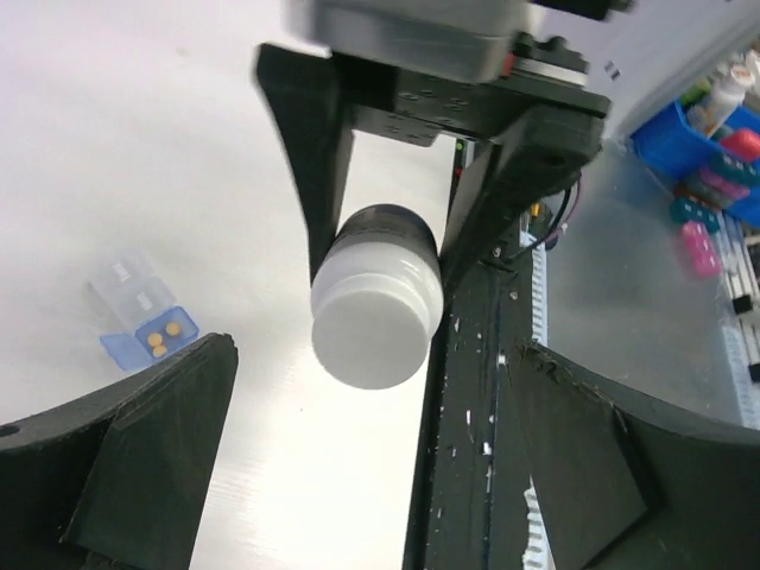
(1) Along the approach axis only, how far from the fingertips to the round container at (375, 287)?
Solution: 1.2 cm
